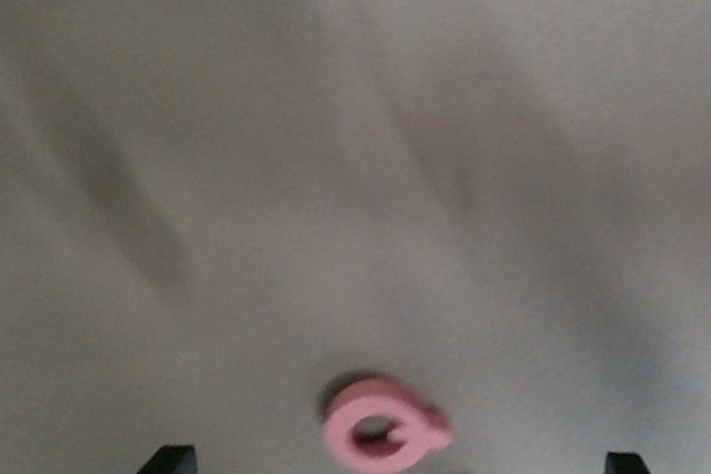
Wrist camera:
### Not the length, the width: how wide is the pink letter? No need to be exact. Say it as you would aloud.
Three centimetres.

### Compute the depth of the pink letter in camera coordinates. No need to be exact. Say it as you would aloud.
Twenty-two centimetres.

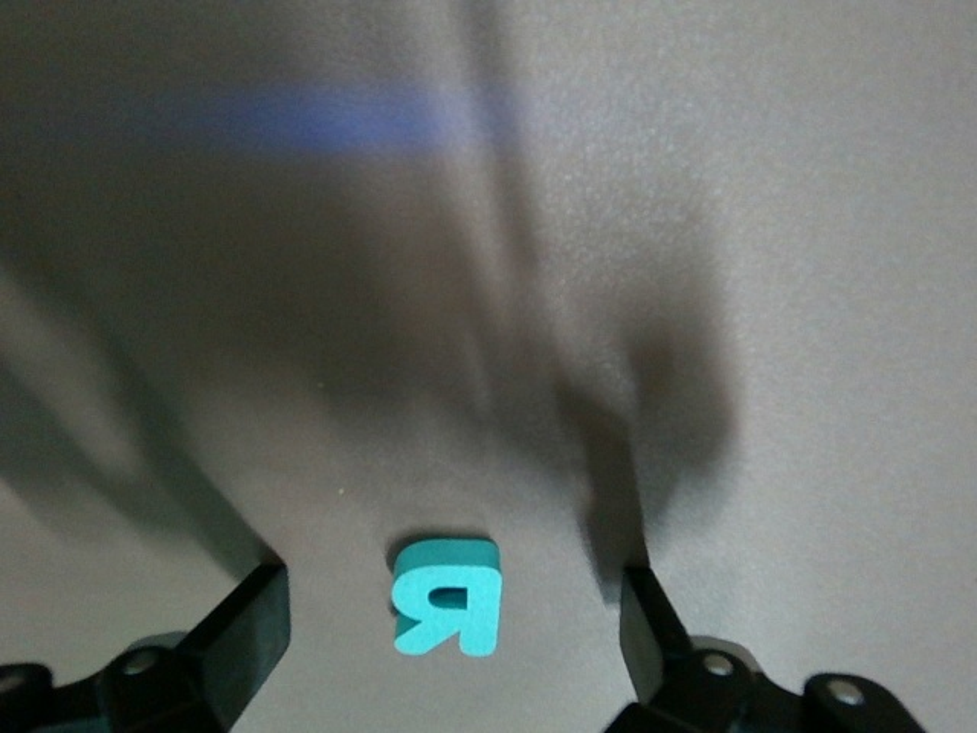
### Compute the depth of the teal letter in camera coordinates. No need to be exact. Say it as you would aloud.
Fourteen centimetres.

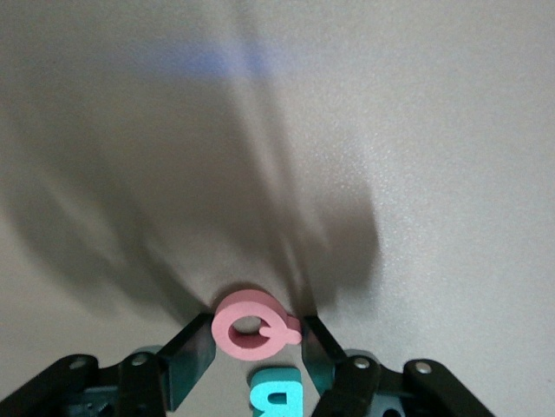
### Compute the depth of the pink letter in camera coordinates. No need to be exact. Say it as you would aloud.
Fourteen centimetres.

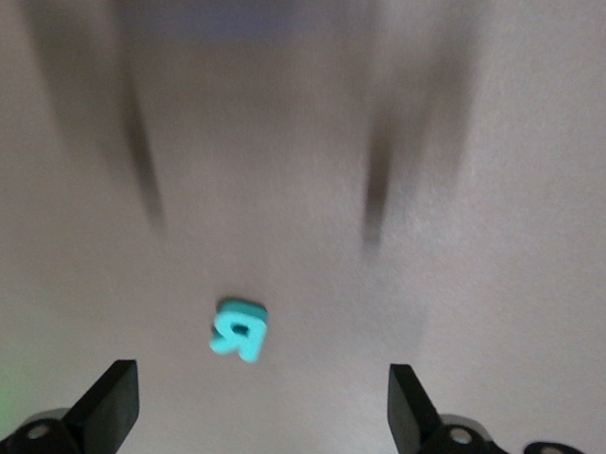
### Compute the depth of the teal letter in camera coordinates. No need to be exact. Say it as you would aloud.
Twenty-one centimetres.

